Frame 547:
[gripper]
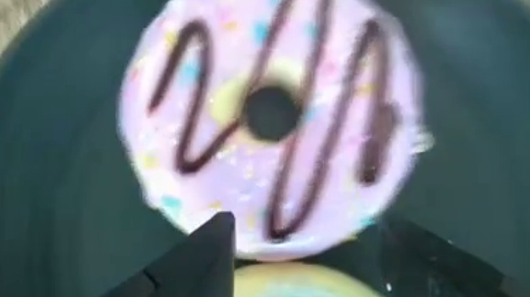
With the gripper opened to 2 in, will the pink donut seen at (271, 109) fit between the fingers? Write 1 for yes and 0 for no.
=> 0
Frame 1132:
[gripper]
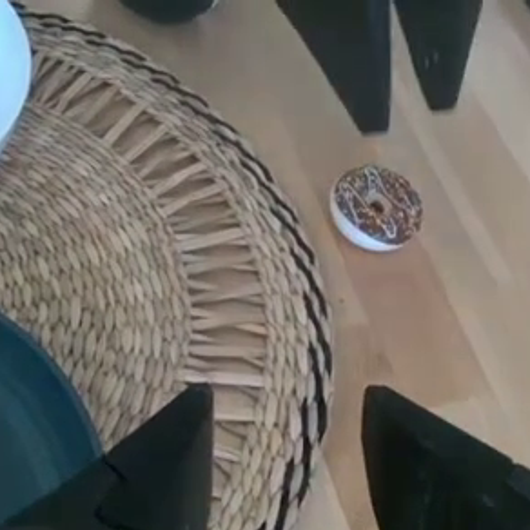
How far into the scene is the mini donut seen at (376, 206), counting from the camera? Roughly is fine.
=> Close to 12 in.
